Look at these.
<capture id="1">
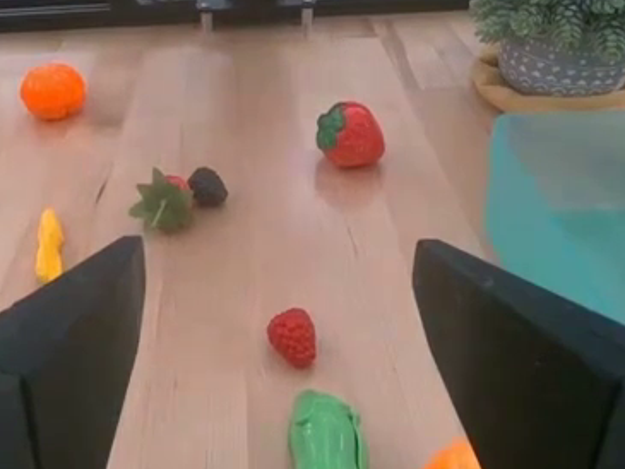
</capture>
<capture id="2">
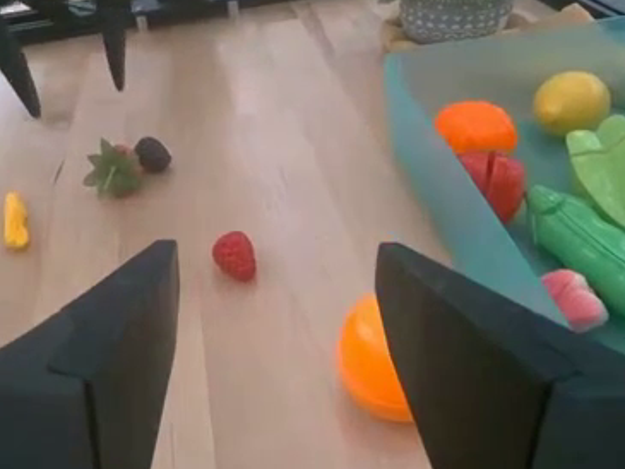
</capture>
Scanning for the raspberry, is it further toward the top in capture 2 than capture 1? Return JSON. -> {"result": "yes"}
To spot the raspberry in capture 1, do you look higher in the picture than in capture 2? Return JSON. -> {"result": "no"}
